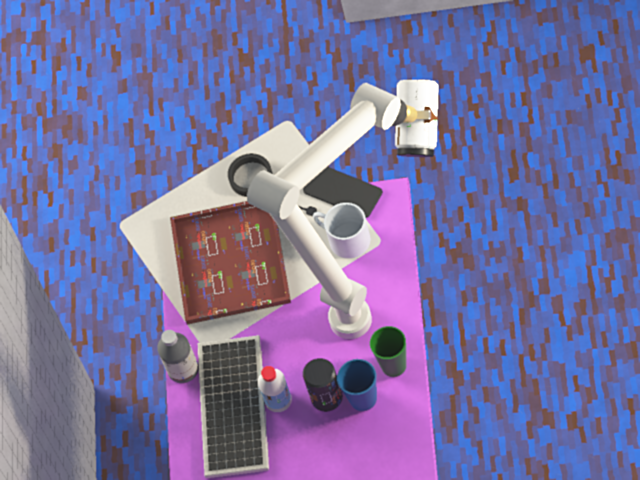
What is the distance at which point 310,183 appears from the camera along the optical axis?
5327 millimetres

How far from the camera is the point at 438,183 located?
20.487ft

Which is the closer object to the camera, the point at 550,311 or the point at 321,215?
the point at 321,215

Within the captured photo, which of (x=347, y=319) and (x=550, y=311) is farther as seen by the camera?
(x=550, y=311)

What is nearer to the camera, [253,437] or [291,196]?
[291,196]

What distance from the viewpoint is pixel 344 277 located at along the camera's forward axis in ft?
16.282

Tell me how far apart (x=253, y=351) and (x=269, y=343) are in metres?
0.043

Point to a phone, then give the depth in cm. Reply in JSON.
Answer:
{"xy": [343, 190], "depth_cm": 530.7}

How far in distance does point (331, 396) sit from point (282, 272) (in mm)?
335

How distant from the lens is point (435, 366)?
6003 millimetres

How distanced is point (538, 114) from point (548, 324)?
59.2cm

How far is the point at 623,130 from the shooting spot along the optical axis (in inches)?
245.74

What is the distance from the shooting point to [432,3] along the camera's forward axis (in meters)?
6.459

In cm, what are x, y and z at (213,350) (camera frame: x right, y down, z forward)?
(-22.0, 22.8, 515.9)

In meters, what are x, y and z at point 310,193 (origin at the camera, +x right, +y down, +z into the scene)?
(-0.020, -0.099, 5.315)

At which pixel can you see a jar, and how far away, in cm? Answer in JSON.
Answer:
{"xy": [417, 131], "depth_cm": 496.5}

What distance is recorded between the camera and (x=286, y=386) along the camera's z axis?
198.33 inches

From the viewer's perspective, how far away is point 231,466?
502.7 centimetres

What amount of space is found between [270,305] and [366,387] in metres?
0.282
